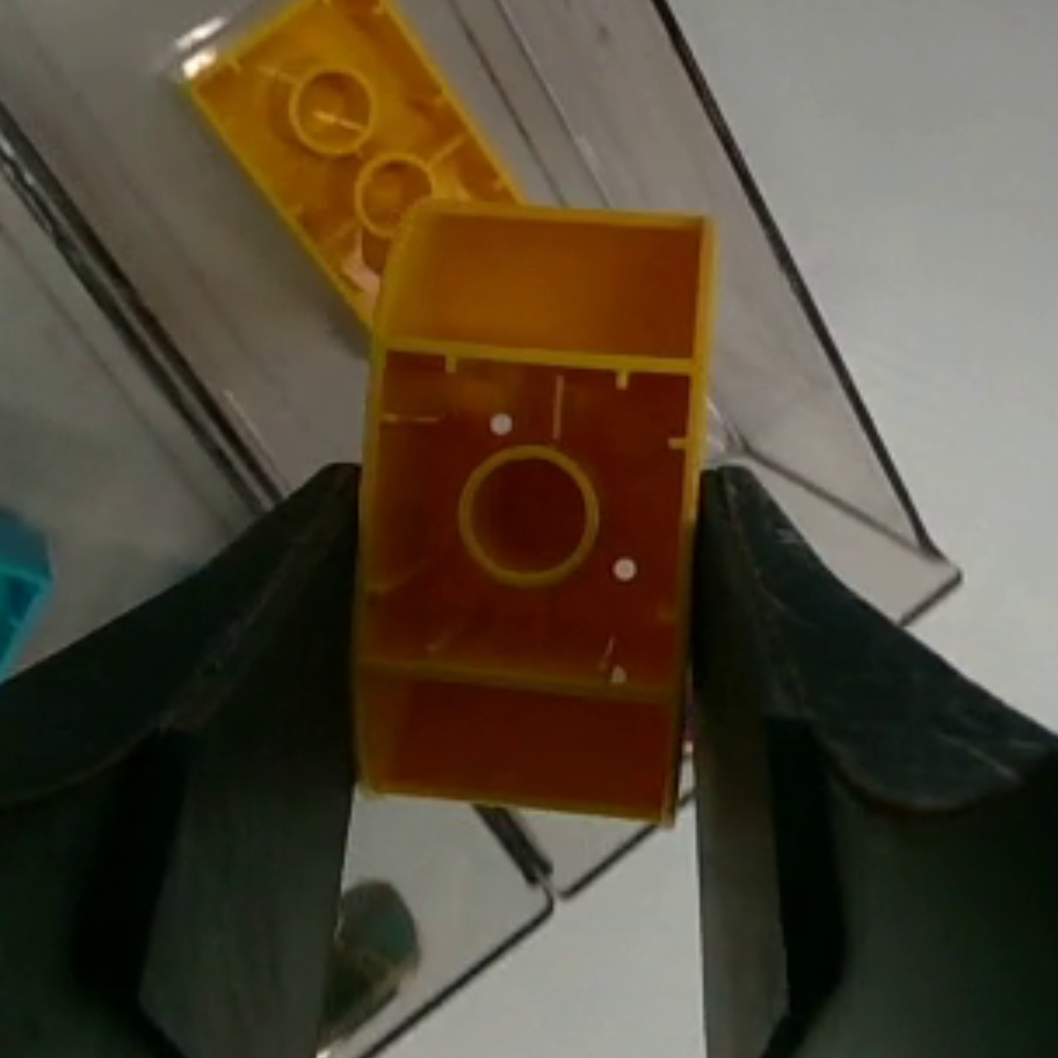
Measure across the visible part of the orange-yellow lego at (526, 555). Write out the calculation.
Physical size ≈ 6.0 cm
Opposite edges: (510, 803), (550, 209)
Size in pixels = √((550 − 510)² + (803 − 209)²) = 595 px
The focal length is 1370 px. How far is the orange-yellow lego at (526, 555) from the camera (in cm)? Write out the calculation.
Depth = focal length × physical size / size in pixels = 1370 × 6.0 / 595 = 13.8 cm
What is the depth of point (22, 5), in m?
0.197
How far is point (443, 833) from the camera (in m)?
0.259
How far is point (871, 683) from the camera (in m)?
0.087
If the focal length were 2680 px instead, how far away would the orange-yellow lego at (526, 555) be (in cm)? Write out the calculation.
Depth = focal length × physical size / size in pixels = 2680 × 6.0 / 595 = 27.0 cm
